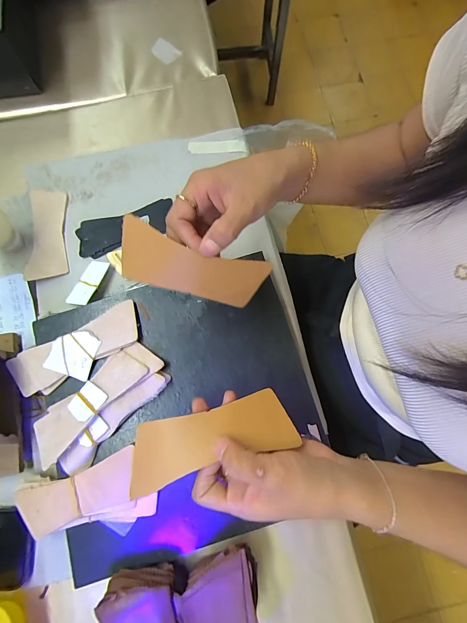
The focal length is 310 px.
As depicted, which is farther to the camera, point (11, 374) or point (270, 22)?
point (270, 22)

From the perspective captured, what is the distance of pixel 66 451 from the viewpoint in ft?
1.11

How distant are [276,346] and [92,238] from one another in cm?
29.1

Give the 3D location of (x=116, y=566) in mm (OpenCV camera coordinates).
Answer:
(-125, 271, 327)

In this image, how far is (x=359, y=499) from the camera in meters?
0.22

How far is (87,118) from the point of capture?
468mm

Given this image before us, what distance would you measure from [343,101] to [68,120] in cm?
135.7

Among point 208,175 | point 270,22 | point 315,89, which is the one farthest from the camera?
point 315,89

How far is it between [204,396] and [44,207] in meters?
0.35

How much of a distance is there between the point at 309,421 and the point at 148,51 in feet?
2.01

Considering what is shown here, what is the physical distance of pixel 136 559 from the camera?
326 mm

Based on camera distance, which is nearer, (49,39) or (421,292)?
(421,292)

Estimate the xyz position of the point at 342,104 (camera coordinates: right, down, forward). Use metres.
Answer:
(0.491, -0.930, 1.382)

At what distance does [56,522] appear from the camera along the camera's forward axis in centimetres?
32.5

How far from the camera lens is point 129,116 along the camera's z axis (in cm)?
47.4

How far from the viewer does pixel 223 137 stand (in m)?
0.46

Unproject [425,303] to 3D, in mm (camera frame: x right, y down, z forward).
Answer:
(135, -6, 216)

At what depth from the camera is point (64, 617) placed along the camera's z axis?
1.113 ft

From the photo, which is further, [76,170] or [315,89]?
[315,89]

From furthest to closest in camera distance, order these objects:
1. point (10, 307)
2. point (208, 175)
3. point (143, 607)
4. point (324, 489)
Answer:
point (10, 307) → point (143, 607) → point (208, 175) → point (324, 489)

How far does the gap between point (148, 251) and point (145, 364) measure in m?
0.15

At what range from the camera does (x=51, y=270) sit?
0.41 metres

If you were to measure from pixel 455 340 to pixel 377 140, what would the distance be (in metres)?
0.24
